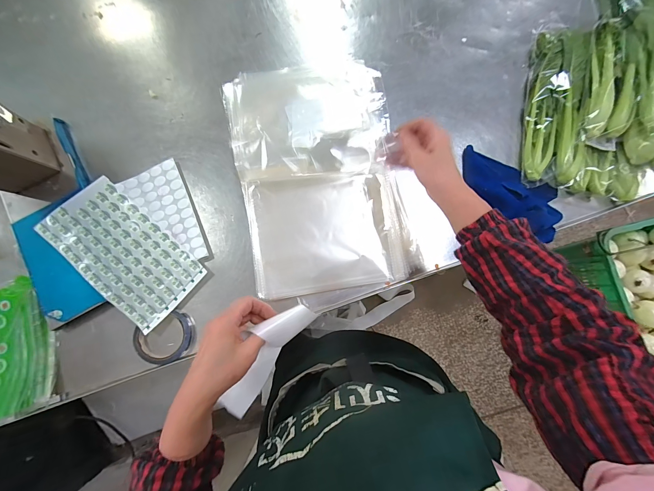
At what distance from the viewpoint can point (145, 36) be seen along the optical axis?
0.594 metres

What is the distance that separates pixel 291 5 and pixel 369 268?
23.54 inches

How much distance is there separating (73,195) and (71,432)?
836 mm

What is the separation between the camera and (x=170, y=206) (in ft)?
1.714

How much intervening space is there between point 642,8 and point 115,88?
0.993 meters

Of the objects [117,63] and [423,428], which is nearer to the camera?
[423,428]

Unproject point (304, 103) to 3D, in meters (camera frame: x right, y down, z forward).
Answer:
(-0.042, -0.269, 0.534)

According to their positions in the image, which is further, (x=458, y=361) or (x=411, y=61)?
(x=458, y=361)

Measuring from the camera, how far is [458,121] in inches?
21.97

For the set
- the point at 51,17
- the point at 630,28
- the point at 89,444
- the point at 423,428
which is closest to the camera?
the point at 423,428

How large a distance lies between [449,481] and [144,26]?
34.86 inches

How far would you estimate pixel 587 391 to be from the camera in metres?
0.221

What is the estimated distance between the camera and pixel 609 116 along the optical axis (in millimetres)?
488

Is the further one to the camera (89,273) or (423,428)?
(89,273)

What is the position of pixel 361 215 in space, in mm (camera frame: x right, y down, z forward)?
(62, -54, 502)

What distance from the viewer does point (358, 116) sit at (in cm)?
52.7

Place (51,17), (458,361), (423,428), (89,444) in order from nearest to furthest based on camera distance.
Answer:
(423,428)
(51,17)
(89,444)
(458,361)

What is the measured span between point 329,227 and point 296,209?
0.068 m

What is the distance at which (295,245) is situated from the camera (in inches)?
19.75

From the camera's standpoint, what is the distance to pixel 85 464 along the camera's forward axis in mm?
907

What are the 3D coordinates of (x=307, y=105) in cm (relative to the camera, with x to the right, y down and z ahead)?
(-3.7, -26.5, 53.3)

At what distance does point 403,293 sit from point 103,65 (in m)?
1.155

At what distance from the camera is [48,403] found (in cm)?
43.6
